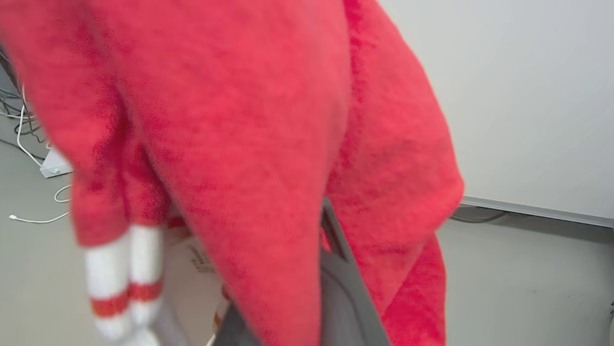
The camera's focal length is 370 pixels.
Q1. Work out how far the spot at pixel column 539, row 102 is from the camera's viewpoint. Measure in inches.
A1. 21.6 inches.

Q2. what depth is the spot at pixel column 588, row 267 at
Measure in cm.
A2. 63.6 centimetres.

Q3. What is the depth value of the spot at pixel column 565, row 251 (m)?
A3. 0.666 metres.

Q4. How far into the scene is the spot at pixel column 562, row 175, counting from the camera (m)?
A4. 0.603 metres.

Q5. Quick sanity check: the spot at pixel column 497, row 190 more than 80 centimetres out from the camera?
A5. Nope.

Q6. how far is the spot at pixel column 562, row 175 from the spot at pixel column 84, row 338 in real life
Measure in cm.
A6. 87.8 centimetres.

